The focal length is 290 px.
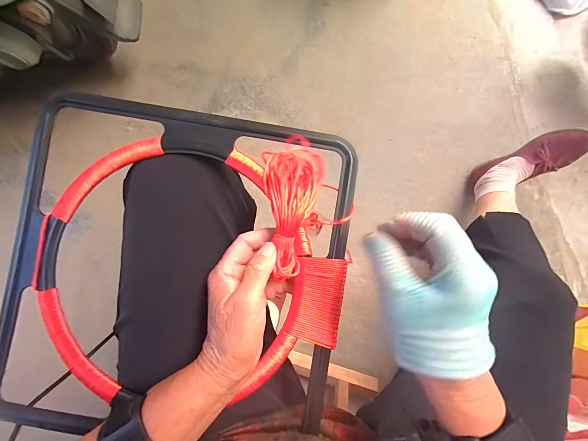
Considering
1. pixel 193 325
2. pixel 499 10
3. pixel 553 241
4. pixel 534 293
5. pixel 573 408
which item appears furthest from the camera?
pixel 499 10

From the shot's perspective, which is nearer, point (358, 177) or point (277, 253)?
point (277, 253)

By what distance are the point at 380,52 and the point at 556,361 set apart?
89.4 cm

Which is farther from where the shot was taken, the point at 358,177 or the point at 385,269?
the point at 358,177

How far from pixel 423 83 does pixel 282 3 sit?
20.68 inches

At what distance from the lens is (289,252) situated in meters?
0.274

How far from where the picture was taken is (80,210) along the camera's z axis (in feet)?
2.591

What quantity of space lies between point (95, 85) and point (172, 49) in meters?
0.271

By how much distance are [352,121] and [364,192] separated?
216 mm

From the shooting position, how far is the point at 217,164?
0.311 m

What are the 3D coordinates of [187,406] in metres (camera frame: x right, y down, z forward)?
(-0.085, 0.148, 0.230)

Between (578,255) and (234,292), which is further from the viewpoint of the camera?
(578,255)

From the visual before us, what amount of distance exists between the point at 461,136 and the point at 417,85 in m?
0.201

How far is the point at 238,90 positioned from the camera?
873 millimetres

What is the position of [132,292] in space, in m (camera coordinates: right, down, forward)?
(-0.165, 0.074, 0.294)

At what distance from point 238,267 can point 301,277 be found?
0.208ft

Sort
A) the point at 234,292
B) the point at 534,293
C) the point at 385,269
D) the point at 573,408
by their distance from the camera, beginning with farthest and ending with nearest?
the point at 573,408 → the point at 534,293 → the point at 234,292 → the point at 385,269

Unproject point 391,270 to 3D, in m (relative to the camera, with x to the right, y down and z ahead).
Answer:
(0.070, 0.036, 0.207)

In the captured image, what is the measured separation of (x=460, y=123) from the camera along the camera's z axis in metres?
0.832

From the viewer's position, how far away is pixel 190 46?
2.942ft

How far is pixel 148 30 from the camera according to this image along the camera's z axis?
0.891m

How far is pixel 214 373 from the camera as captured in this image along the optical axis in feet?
0.772

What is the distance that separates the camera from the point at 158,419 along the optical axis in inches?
8.97
